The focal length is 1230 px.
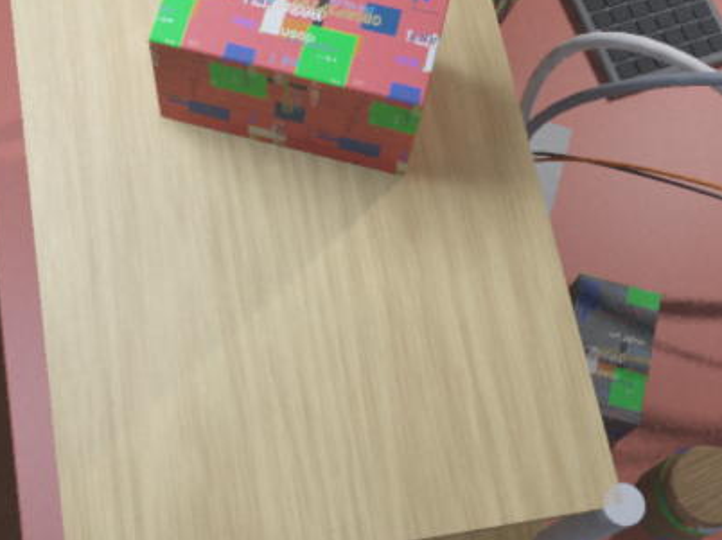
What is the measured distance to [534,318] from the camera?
59.9 centimetres

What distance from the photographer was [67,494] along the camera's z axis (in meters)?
0.553

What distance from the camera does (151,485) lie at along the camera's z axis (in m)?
0.558

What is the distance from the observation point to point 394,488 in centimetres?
56.6

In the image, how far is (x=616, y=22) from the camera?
3.839ft

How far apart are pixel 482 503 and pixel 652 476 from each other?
0.456m

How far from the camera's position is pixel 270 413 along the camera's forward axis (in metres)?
0.573

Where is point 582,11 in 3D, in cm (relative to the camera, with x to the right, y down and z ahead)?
(21.1, -24.7, 117.5)

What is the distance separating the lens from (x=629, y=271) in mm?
1104

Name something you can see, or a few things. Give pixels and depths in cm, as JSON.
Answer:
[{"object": "jar", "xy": [694, 494], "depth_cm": 94.0}, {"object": "box", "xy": [616, 347], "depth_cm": 101.0}]

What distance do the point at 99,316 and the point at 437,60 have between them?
220 millimetres

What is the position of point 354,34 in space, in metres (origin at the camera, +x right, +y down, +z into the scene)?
(-0.003, -0.107, 0.554)

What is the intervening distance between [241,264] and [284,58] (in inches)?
4.23

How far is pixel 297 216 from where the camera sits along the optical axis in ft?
1.992
